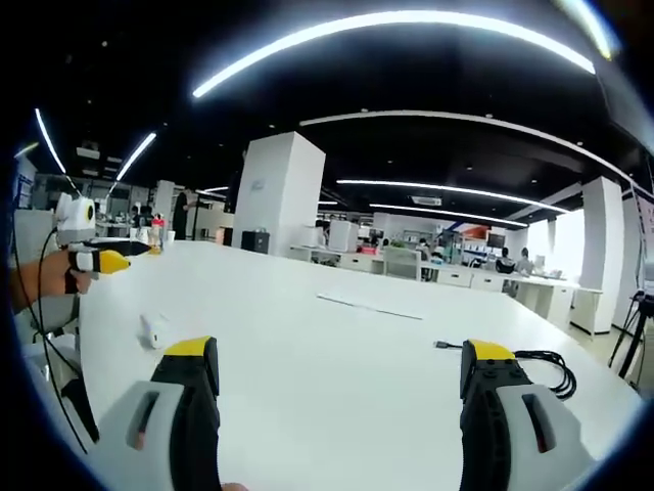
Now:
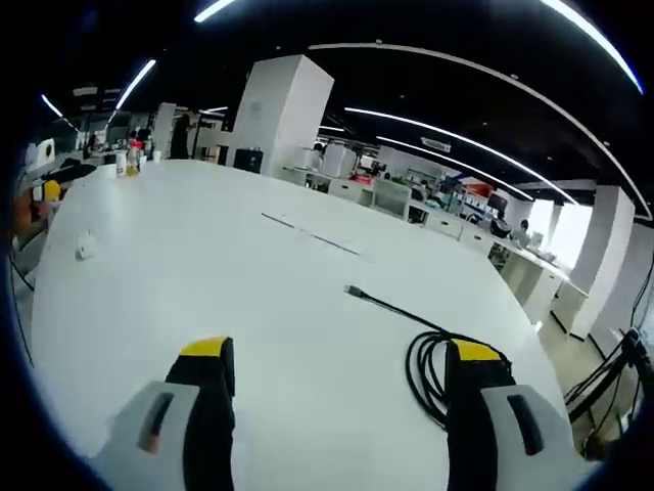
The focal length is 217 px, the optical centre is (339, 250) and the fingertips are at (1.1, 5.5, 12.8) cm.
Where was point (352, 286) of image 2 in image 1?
[438, 342]
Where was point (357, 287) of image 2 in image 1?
[442, 341]
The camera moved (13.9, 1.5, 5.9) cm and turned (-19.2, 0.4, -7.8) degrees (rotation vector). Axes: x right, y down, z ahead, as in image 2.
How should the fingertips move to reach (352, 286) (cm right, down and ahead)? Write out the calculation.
Same point in image 1: (438, 342)
Lens distortion: too large to triangulate
Estimated depth ≈ 30.7 cm
Right of the camera ≈ 1.8 cm
Down from the camera ≈ 5.3 cm
Offset = (right, down, depth) - fingertips = (1.8, 5.3, 30.7) - (1.1, 5.5, 12.8) = (0.7, -0.2, 17.9) cm
Between the fingers? no
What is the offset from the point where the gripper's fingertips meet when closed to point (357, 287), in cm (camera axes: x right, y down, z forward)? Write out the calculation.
Same point in image 1: (442, 341)
Lens distortion: too large to triangulate
Estimated depth ≈ 30.5 cm
Right of the camera ≈ 2.5 cm
Down from the camera ≈ 5.4 cm
Offset = (right, down, depth) - fingertips = (2.5, 5.4, 30.5) - (1.1, 5.5, 12.8) = (1.4, -0.1, 17.7) cm
Between the fingers? no
